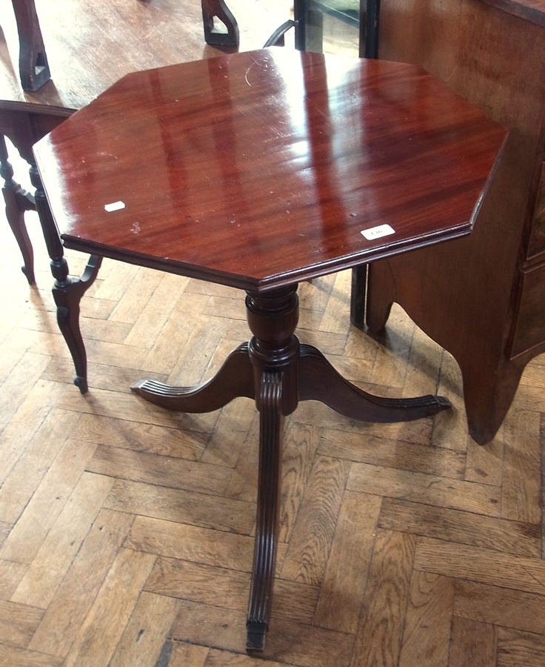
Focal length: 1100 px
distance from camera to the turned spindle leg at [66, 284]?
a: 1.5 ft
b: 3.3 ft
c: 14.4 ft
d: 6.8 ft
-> d
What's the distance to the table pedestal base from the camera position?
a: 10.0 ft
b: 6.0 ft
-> b
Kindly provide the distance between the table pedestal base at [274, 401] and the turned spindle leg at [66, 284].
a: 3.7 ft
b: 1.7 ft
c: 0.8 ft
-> b
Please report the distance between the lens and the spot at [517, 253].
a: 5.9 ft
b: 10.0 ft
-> a
